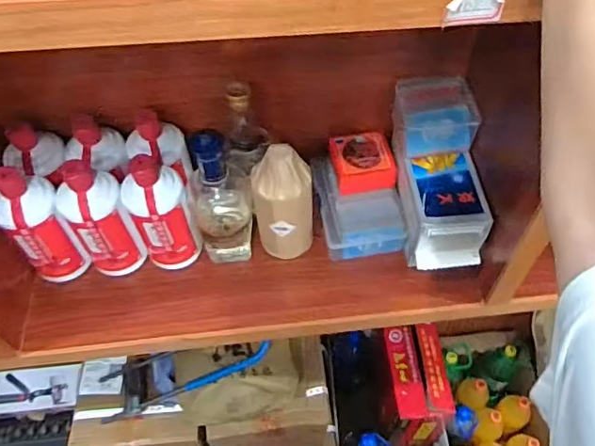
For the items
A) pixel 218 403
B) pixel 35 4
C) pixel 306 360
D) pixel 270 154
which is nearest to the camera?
pixel 35 4

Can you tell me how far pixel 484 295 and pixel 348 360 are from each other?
72.9 cm

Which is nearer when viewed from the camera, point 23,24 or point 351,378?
point 23,24

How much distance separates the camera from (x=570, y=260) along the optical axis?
0.272m

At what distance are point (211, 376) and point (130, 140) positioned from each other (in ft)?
1.467

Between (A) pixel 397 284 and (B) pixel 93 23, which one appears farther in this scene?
(A) pixel 397 284

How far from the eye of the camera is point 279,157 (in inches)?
25.53

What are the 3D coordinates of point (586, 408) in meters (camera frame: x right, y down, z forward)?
(0.138, 0.089, 0.245)

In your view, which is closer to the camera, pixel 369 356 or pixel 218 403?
pixel 218 403

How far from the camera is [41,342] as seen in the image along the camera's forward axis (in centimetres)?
75.8

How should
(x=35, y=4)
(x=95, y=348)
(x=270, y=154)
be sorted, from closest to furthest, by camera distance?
(x=35, y=4) < (x=270, y=154) < (x=95, y=348)

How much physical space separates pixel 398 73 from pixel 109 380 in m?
0.790

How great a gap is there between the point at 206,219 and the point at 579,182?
56.4 centimetres

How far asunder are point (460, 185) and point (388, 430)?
2.924 ft

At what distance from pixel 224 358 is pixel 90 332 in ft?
0.890

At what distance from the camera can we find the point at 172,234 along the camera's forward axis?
2.328ft

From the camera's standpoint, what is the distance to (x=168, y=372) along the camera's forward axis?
1.011 m

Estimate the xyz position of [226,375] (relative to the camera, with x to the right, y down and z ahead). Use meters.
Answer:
(-0.125, 0.272, 0.951)

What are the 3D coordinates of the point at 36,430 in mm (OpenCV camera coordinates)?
(-604, 482, 1274)

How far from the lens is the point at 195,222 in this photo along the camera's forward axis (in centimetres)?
74.1

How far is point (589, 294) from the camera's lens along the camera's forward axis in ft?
0.817

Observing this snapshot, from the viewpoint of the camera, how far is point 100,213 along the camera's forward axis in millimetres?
672

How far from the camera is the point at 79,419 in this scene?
102.1cm
